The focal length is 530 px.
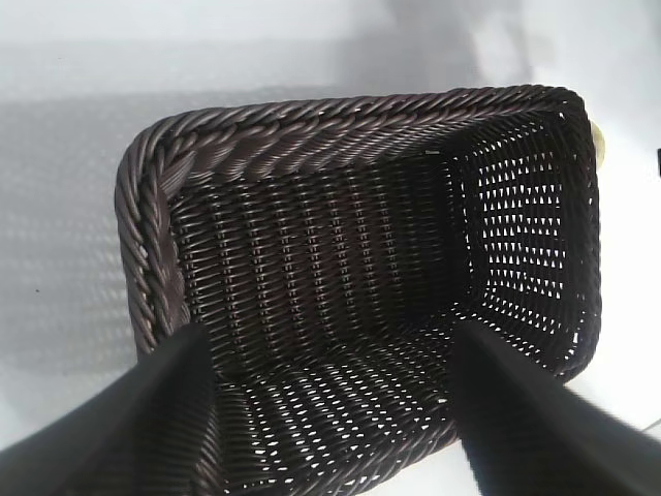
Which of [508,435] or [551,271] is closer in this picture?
[508,435]

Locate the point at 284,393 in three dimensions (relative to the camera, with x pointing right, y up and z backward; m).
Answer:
(-0.031, -0.093, -0.315)

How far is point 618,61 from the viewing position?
1.647ft

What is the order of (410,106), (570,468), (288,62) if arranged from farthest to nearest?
(288,62), (410,106), (570,468)

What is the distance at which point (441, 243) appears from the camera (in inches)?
15.73

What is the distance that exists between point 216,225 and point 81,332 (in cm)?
9.2

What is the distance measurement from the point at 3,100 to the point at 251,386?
0.202m

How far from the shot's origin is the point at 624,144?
0.513 m

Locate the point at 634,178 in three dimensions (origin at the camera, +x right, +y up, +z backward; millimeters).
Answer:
(290, 55, -523)

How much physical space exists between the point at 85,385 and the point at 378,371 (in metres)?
0.168

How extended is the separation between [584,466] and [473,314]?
0.338 m

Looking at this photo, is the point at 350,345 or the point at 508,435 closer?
the point at 508,435

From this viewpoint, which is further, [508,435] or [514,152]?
[514,152]

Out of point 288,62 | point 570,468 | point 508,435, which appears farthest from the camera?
point 288,62

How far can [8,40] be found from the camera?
267mm

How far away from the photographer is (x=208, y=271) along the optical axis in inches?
12.38

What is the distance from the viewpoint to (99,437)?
0.072 metres

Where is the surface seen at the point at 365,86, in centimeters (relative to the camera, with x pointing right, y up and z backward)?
(1.9, 10.2, -36.9)

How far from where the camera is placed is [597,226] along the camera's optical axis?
0.338 meters

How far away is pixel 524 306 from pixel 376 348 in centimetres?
11.1

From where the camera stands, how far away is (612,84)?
50.0cm

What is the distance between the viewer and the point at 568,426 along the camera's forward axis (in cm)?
8.0

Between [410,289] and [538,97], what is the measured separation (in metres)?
0.157
